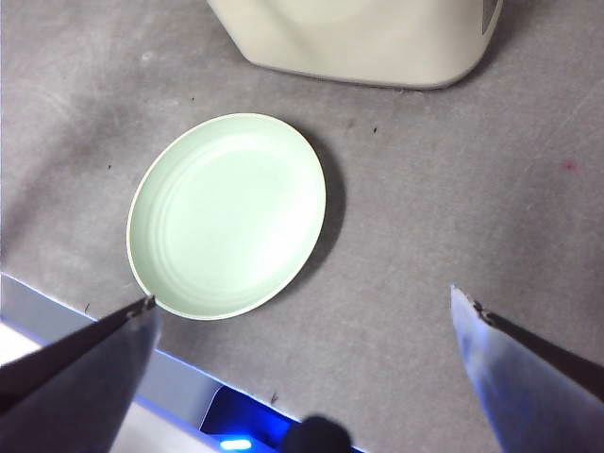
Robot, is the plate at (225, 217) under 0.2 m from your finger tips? No
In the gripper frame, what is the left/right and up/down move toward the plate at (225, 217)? Left by 0.078 m and down by 0.064 m
